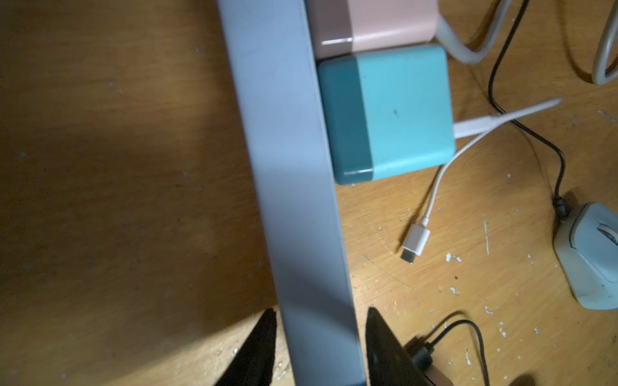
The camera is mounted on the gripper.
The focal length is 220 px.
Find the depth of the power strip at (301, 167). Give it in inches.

Approximately 2.6 inches.

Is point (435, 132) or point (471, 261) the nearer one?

Point (435, 132).

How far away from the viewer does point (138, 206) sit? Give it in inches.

Approximately 3.7 inches.

